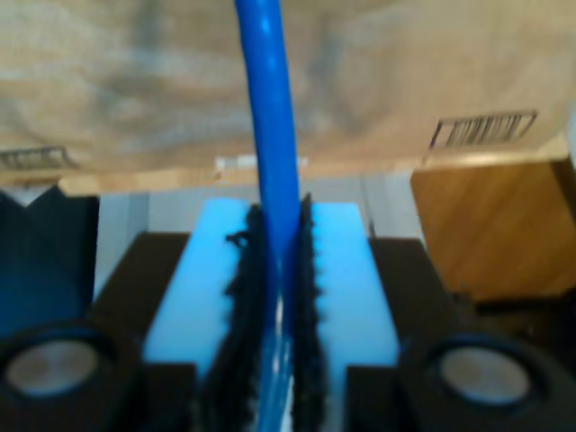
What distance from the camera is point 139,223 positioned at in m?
1.806

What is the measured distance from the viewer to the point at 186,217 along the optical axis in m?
1.799

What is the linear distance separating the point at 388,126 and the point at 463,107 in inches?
2.19

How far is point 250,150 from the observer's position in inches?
16.78

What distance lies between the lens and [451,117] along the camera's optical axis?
412 mm

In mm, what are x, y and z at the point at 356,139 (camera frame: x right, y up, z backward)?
(48, 58, -425)

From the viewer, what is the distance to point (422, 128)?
421 millimetres

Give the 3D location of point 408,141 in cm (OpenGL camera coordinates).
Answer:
(9.0, 5.7, -43.6)

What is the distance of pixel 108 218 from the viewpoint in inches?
71.96

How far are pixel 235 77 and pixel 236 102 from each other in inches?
0.77

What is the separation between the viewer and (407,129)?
42.1 cm

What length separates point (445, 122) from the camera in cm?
41.7
